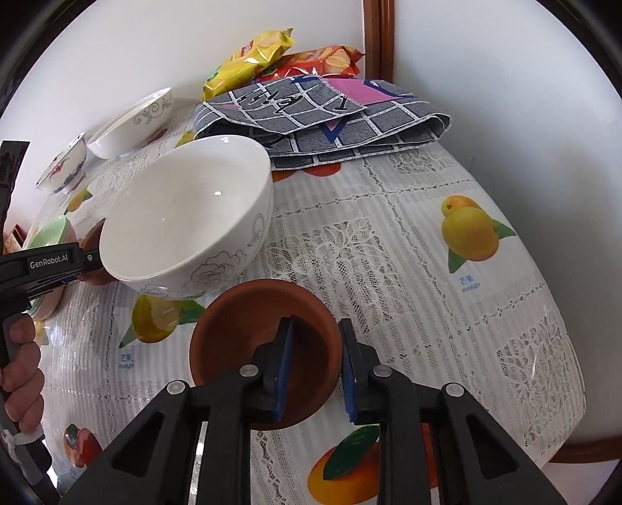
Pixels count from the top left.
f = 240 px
The point at (x=306, y=370) sits 103 mm from the camera.
Looking through the camera, the white bowl at pixel (x=186, y=217) is about 162 mm away.
In this image, the depth of the folded cloth at pixel (x=322, y=116) is roughly 207 mm.
From the camera's viewpoint, the farther of the point at (x=271, y=143) and the point at (x=143, y=243) is the point at (x=271, y=143).
